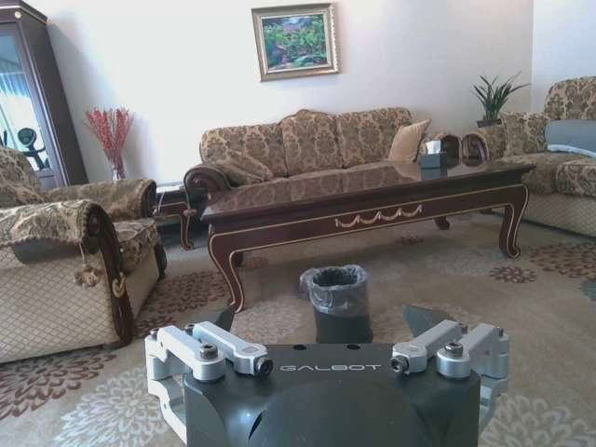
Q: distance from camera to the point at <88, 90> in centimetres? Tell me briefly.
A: Depth: 336 centimetres.
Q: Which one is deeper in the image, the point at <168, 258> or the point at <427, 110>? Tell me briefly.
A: The point at <427, 110>, by depth.
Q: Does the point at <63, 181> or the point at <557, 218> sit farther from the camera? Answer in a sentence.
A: I think the point at <63, 181>.
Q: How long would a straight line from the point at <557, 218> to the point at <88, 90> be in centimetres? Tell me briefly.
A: Around 391 centimetres.
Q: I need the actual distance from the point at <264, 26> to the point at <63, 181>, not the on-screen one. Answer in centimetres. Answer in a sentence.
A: They're about 229 centimetres apart.
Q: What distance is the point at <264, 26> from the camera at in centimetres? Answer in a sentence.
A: It's about 347 centimetres away.
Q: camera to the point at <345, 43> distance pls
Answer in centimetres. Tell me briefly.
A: Around 363 centimetres.
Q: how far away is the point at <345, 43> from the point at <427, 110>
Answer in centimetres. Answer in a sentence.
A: It's about 111 centimetres.
